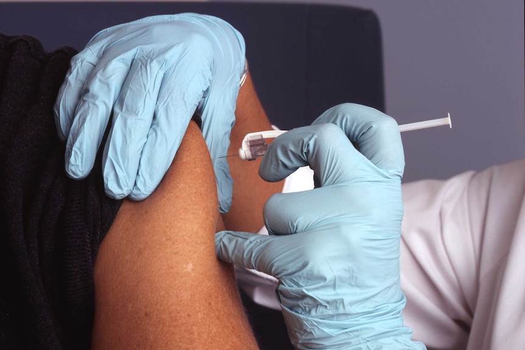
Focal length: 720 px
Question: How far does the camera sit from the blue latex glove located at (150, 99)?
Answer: 17.3 inches

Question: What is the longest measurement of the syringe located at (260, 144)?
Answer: 5.2 inches

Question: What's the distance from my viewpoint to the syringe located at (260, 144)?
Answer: 17.9 inches

